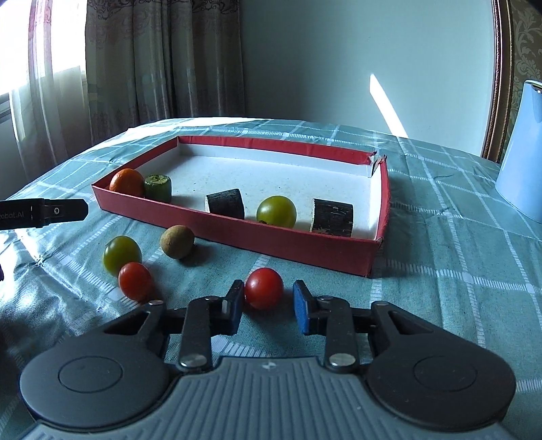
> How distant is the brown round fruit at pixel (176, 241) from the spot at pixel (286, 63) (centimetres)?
Straight line: 116.5 centimetres.
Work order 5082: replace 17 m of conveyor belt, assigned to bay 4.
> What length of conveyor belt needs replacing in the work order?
17 m
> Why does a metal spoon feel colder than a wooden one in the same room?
Metal conducts heat away from the skin faster than wood does.
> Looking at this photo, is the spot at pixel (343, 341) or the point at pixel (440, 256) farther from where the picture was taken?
Looks like the point at pixel (440, 256).
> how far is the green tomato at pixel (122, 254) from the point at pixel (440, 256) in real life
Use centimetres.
Somewhere around 26.3 centimetres.
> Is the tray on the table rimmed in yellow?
No, its rim is red.
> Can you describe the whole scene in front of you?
A shallow tray sits on a table covered with a blue-green striped cloth, holding some small round and blocky items. More small round items lie on the cloth nearby, one of them by my black gripper fingers. Behind the table there are curtains and a pale blue-grey surface.
